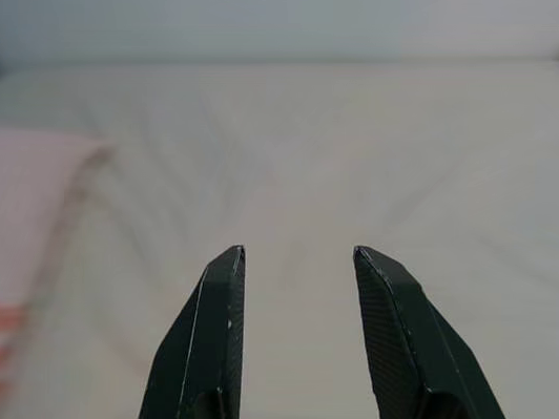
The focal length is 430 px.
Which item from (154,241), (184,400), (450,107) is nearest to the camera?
(184,400)

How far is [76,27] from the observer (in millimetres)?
869

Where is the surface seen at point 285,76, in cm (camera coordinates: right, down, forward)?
(1.1, -27.3, 86.6)

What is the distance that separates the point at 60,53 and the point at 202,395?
1.029m

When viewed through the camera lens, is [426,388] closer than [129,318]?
Yes

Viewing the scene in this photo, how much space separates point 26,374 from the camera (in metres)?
0.423

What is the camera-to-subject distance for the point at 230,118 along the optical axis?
0.773 metres

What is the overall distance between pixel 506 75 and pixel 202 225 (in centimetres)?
67.8

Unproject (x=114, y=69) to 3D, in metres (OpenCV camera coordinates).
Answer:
(-0.369, -0.311, 0.927)

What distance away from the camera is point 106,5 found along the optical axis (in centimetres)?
84.0

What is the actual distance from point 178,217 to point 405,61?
60.8 cm

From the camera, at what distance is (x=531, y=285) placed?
18.57 inches

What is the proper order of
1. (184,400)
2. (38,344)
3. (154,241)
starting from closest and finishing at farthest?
(184,400), (38,344), (154,241)

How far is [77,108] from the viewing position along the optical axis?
0.808 meters

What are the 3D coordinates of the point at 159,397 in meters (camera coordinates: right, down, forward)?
(-0.019, 0.030, 0.067)

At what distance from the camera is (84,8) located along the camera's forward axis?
2.767ft

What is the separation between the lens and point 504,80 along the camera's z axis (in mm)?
826

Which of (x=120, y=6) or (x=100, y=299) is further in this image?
(x=120, y=6)

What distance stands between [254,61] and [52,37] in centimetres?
43.6

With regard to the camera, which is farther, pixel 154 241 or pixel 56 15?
pixel 56 15

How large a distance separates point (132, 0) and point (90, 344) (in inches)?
27.20

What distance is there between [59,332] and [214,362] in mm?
459

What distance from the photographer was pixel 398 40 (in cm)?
88.2
